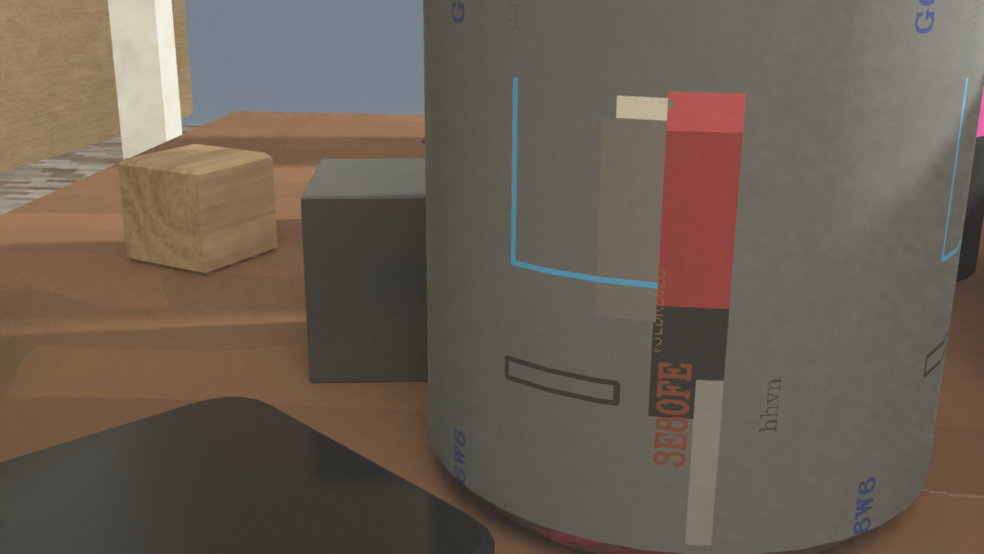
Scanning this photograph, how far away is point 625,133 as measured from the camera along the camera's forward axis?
0.133 meters

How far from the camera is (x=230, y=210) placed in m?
0.294

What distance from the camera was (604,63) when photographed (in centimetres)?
13.1

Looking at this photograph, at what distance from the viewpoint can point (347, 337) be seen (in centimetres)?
21.6

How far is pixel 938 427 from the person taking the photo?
201 millimetres

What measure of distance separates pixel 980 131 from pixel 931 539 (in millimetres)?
152

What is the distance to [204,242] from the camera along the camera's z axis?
0.286 metres

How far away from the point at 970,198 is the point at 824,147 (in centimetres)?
17.5

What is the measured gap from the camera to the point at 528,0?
0.135 metres

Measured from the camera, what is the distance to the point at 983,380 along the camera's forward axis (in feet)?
0.732

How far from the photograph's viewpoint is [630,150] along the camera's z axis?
0.436 ft

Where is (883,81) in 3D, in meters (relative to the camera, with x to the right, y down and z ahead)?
(0.049, -0.024, 0.131)

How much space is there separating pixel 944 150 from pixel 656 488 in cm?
6.0

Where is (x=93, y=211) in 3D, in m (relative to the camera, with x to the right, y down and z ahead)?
(-0.136, -0.022, 0.360)

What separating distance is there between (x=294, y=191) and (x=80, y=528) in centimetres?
25.3

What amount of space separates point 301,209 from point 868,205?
11.2 cm

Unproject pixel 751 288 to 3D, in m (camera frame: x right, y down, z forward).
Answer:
(0.033, 0.001, 0.136)

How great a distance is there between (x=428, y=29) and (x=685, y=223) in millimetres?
52
